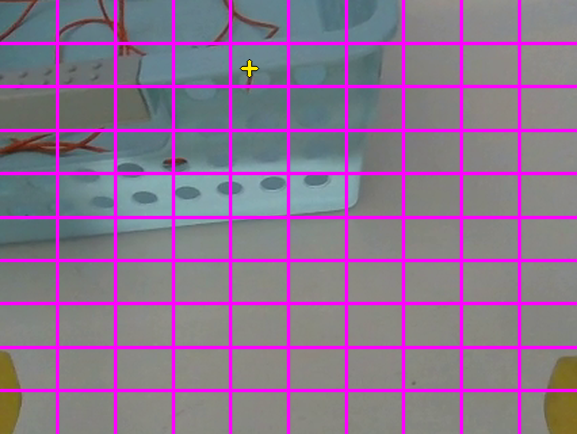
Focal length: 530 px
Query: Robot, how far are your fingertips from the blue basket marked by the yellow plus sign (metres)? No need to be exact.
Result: 0.07 m
